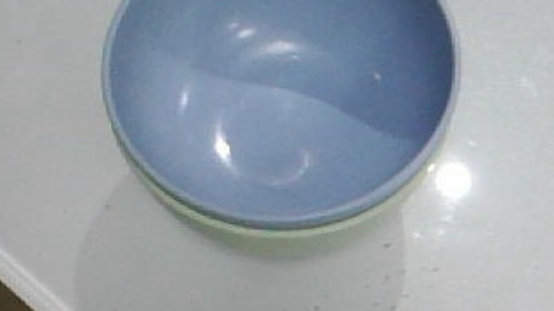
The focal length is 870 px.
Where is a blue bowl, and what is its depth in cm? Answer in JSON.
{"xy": [279, 55], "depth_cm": 38.7}
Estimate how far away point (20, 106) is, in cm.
40.7
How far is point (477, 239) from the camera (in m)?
0.379
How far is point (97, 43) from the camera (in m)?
0.423
